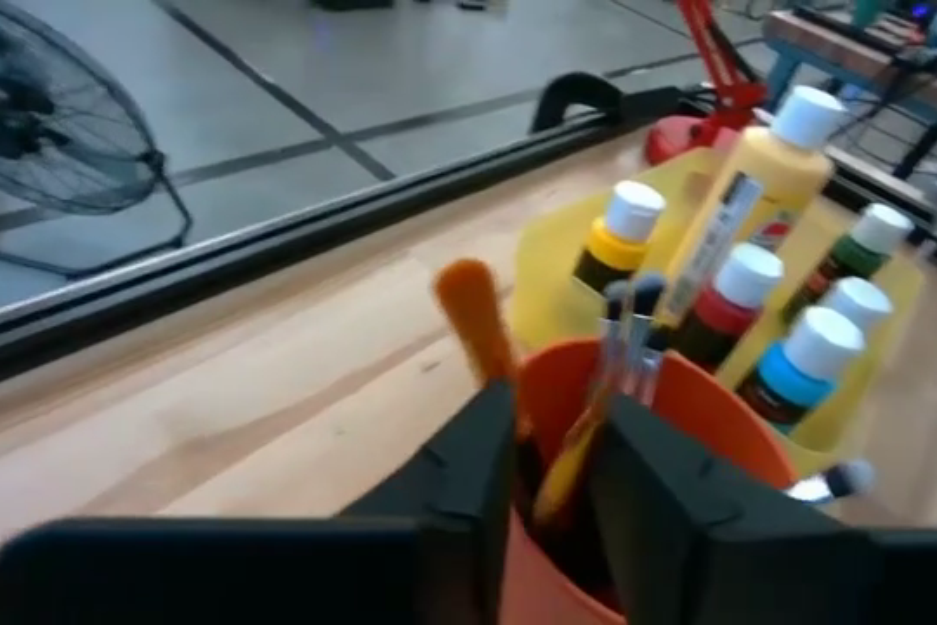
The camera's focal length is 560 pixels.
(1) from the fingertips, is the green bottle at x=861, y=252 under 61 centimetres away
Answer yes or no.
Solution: Yes.
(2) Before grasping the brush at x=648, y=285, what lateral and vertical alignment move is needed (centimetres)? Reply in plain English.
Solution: Just 3.1 centimetres right and 1.0 centimetres up.
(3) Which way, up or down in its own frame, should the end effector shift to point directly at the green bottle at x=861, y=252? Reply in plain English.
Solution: Move down.
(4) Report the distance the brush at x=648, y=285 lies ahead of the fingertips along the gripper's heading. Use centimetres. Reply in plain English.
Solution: 5.4 centimetres ahead.
